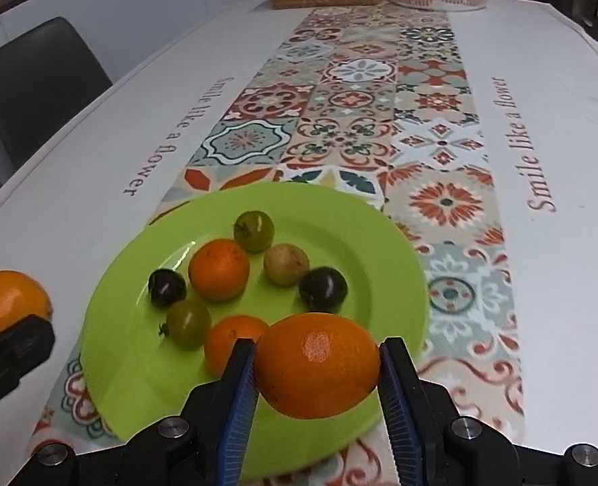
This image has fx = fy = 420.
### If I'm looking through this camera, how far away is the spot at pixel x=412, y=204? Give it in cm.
Around 31.4 cm.

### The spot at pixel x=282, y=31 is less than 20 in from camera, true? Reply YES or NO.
NO

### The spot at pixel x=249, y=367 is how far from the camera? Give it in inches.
The depth is 4.2 in.

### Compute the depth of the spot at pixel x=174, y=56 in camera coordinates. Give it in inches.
I'd estimate 28.0 in.

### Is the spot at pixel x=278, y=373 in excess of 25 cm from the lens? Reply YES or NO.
NO

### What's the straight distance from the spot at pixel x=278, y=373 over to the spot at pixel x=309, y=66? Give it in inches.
Roughly 20.8 in in a straight line.

